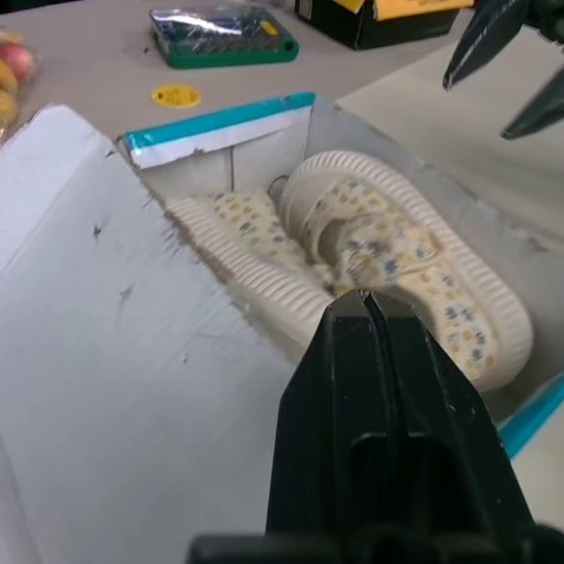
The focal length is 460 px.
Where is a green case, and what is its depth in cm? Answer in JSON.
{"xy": [226, 35], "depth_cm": 50.5}
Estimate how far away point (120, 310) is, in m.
0.190
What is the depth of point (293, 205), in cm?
25.2
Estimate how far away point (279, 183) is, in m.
0.307
